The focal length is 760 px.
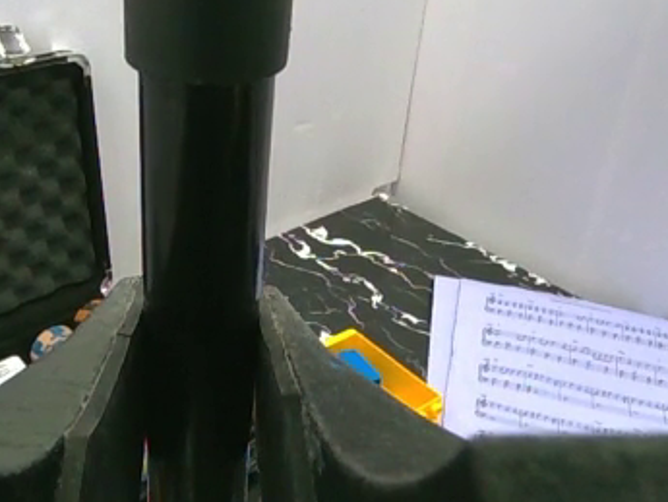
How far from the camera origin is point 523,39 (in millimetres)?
767

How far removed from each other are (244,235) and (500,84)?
73.4 cm

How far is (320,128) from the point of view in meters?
0.815

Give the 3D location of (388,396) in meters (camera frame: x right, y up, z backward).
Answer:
(0.006, -0.017, -0.093)

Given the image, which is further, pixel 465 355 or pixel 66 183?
pixel 465 355

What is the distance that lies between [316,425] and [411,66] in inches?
32.45

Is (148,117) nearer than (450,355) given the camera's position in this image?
Yes

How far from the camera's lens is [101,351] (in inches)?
3.97

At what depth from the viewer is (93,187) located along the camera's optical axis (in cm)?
60.0

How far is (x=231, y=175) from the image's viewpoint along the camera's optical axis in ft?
0.334

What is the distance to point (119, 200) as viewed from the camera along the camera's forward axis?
0.650 m

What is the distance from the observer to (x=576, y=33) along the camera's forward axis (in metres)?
0.728

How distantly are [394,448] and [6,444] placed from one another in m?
0.036

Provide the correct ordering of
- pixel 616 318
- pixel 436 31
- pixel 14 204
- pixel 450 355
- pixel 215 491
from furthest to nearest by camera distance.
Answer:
pixel 436 31, pixel 616 318, pixel 450 355, pixel 14 204, pixel 215 491

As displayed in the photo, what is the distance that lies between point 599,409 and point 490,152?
12.07 inches

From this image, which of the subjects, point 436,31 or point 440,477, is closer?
point 440,477

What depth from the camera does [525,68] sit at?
0.775 m

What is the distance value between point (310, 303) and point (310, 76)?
23.1 cm

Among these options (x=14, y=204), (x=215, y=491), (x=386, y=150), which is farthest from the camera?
(x=386, y=150)

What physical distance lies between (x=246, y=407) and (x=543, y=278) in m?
0.737

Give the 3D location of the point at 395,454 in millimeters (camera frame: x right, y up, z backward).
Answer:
(5, -18, -71)

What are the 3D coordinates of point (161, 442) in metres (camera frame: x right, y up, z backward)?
(-0.029, -0.032, -0.127)

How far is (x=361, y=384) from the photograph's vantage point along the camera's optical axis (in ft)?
0.313
